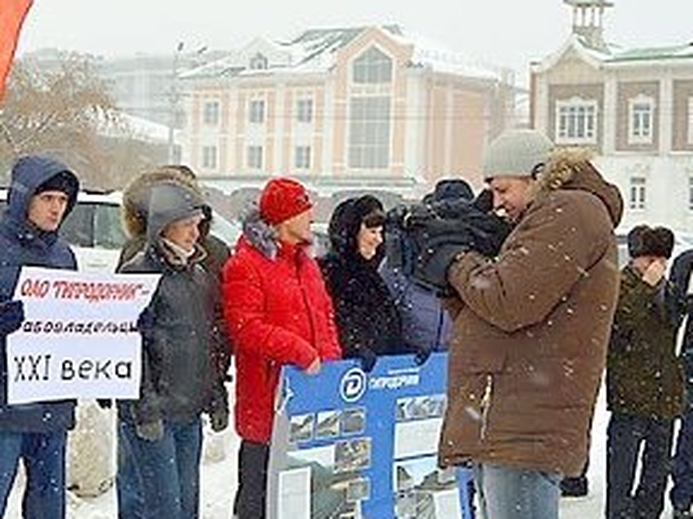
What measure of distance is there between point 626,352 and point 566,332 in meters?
4.43

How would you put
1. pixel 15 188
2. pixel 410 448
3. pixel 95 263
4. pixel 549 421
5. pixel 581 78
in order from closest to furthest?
pixel 549 421 < pixel 15 188 < pixel 410 448 < pixel 95 263 < pixel 581 78

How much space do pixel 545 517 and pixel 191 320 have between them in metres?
2.28

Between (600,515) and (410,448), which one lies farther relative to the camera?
(600,515)

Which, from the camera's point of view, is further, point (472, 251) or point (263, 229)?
point (263, 229)

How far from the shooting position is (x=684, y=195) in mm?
72144

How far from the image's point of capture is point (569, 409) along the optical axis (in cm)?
499

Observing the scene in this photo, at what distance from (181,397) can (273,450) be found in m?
0.59

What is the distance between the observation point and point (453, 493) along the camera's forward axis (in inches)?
319

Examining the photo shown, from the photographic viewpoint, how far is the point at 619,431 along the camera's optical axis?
9199 millimetres

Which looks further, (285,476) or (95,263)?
(95,263)

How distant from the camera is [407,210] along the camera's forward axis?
5246 mm

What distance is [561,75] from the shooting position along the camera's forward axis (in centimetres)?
7516

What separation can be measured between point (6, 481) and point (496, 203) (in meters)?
2.34

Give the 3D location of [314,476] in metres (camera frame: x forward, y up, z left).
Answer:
(7.22, -1.05, 0.16)

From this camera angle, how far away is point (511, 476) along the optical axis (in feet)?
16.6

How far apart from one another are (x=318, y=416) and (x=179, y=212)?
4.17ft

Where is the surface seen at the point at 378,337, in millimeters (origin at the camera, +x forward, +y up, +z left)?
(7808, -406, -167)

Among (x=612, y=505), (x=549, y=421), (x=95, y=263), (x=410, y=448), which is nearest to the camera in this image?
(x=549, y=421)

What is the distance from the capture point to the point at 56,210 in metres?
6.19

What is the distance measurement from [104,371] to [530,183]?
7.26ft

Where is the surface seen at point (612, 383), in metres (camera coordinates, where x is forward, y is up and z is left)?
(9.30, -0.76, -1.62)

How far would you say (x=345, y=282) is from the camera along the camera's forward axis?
7842 millimetres
